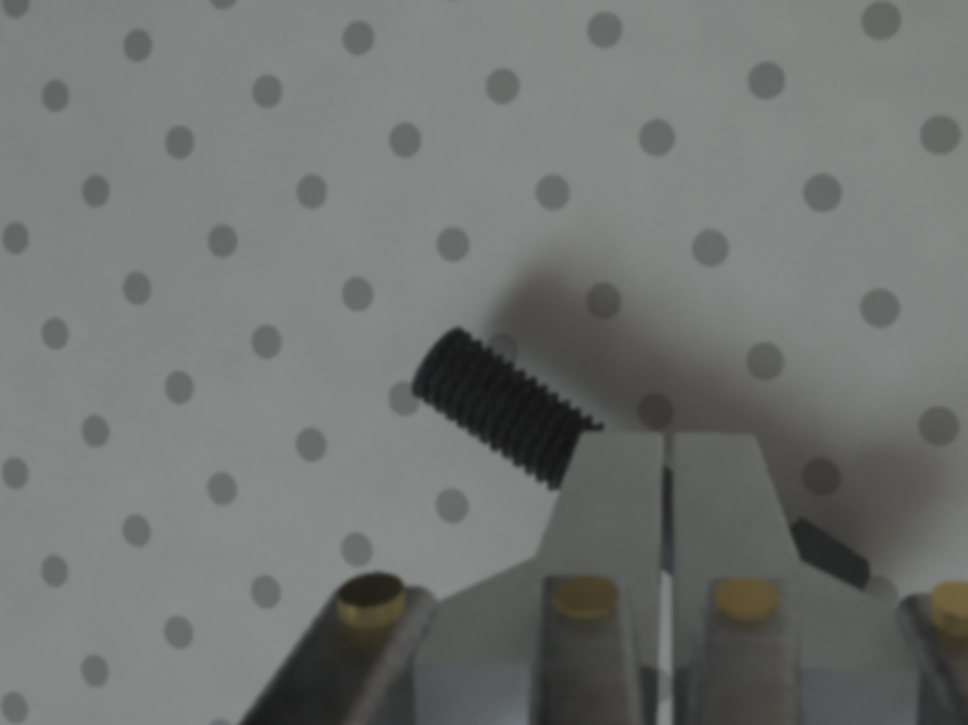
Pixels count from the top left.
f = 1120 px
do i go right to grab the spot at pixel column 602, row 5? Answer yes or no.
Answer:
no
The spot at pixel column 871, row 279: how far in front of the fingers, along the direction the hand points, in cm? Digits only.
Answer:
14.3
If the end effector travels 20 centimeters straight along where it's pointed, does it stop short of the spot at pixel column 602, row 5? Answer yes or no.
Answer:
no
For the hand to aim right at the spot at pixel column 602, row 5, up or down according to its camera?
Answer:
up
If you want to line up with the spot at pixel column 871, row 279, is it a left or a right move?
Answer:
right
